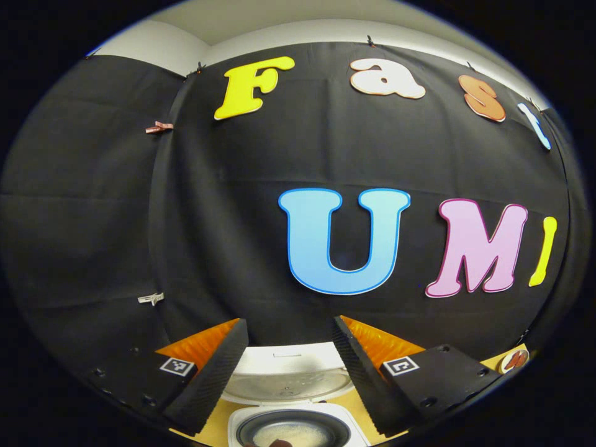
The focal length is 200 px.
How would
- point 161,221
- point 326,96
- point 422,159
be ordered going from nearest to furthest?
1. point 422,159
2. point 326,96
3. point 161,221

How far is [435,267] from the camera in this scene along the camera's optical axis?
1.317 feet

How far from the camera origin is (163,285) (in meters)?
0.569

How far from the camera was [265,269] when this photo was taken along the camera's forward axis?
513mm

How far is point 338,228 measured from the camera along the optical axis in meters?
0.470

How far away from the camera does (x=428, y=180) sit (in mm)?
403

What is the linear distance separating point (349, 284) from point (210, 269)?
40.5cm

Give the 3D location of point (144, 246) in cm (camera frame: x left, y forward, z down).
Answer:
(53.7, 54.2, 9.1)

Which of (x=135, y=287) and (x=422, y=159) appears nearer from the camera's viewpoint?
(x=422, y=159)

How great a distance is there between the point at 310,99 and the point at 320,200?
13.53 inches

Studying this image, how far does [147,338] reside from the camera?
462 mm

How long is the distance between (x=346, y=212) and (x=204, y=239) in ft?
1.351

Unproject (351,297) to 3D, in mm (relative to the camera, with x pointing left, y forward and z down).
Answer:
(-138, 456, 209)

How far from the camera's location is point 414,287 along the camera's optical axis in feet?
1.362

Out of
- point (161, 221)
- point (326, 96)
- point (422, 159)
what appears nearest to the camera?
point (422, 159)

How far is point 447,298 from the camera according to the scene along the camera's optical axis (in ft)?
1.254

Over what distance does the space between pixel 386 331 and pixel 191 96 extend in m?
1.177

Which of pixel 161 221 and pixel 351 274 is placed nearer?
pixel 351 274

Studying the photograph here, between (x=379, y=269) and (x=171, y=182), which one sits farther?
(x=171, y=182)

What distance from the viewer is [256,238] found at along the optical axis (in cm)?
52.3

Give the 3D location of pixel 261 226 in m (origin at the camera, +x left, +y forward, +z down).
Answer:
(0.096, 0.520, 0.008)

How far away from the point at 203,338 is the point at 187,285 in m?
0.585

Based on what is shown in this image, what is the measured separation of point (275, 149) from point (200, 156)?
0.833 ft
